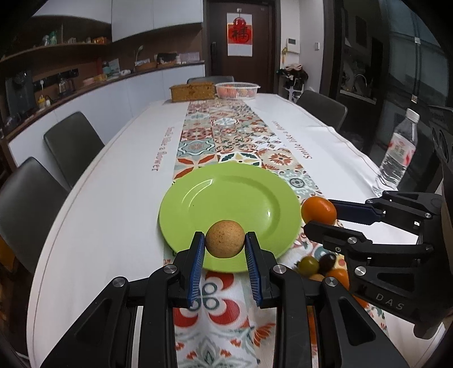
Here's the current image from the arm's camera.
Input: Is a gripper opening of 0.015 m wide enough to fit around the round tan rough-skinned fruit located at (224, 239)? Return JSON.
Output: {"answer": false}
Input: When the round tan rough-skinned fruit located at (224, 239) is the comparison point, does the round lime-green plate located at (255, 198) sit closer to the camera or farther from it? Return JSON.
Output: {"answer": "farther"}
